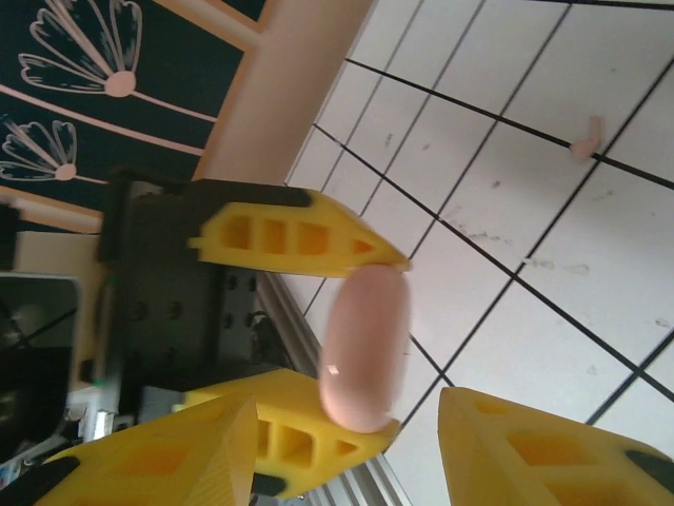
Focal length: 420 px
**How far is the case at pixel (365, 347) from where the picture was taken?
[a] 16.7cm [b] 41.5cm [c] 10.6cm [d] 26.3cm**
c

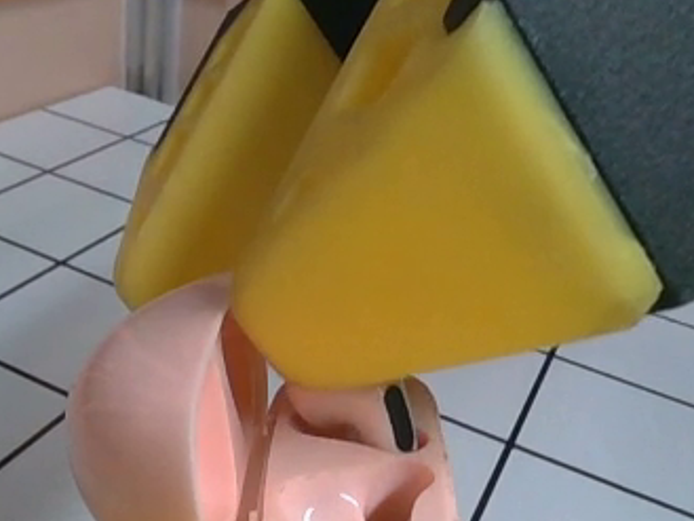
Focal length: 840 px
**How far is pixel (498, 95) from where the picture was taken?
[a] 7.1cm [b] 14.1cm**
a

